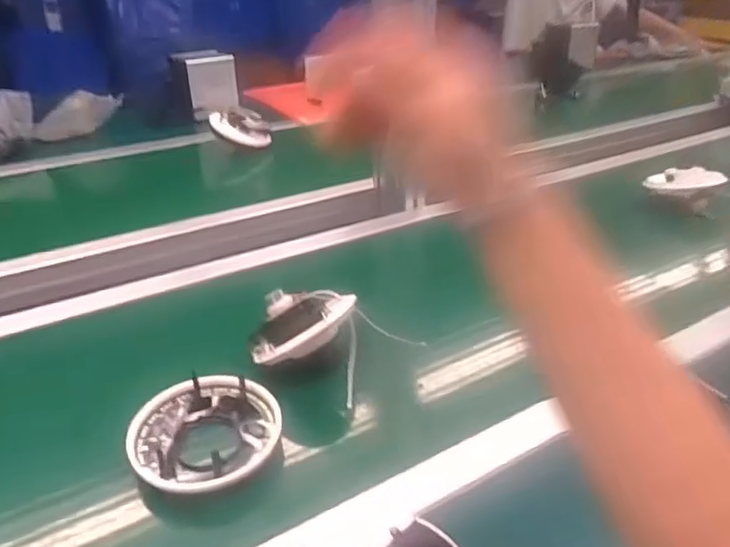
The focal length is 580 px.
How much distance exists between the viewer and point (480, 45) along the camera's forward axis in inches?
11.10

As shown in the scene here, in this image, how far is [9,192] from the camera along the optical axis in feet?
4.060

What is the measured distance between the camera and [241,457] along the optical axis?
1.771ft

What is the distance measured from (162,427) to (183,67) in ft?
3.354

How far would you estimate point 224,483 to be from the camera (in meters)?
0.503

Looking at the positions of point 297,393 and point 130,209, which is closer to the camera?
point 297,393

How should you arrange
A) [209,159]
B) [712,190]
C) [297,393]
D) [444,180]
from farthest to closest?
[209,159]
[712,190]
[297,393]
[444,180]

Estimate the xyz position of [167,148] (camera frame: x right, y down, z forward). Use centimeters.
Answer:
(-41.8, -26.3, 121.5)

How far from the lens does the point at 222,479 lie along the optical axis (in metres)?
0.505

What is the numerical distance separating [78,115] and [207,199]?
336 mm

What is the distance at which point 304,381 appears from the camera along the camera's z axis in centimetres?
68.1

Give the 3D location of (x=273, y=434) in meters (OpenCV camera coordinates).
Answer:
(-0.084, 0.147, 0.536)

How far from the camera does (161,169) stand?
122.6 centimetres

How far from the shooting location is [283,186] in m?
1.206

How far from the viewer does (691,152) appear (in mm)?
1475

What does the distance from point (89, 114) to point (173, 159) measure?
0.730 ft

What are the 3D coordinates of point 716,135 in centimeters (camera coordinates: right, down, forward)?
(86.3, -34.0, 142.2)

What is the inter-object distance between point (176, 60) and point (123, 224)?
417 mm

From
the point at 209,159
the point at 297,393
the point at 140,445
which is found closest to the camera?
the point at 140,445

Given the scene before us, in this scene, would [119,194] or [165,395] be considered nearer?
[165,395]

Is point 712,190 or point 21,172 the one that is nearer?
point 712,190

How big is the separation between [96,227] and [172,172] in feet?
0.712

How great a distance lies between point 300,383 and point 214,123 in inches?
27.76
